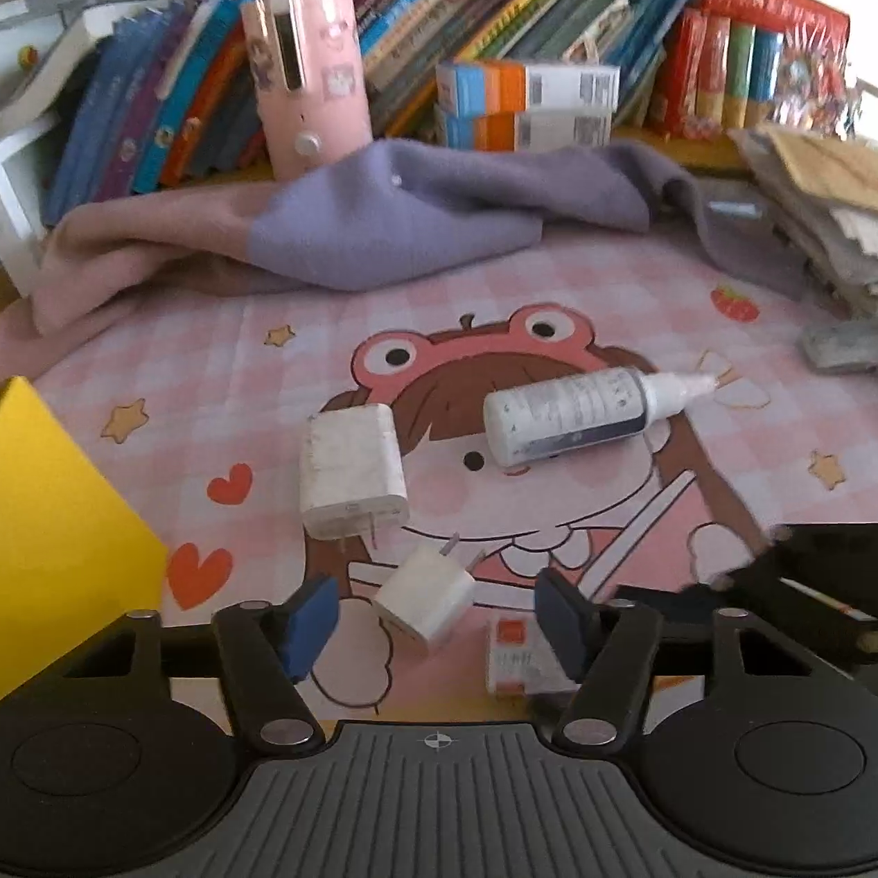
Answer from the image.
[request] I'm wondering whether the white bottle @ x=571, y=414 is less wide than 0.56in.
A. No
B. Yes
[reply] A.
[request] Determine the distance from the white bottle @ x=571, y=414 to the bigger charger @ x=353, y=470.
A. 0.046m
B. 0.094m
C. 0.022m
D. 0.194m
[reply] B.
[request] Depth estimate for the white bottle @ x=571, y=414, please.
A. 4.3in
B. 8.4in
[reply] B.
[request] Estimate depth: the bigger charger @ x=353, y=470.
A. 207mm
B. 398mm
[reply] A.
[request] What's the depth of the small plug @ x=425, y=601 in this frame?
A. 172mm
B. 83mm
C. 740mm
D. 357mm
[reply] A.
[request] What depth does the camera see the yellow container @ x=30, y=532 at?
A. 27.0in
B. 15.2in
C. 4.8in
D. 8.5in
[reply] C.
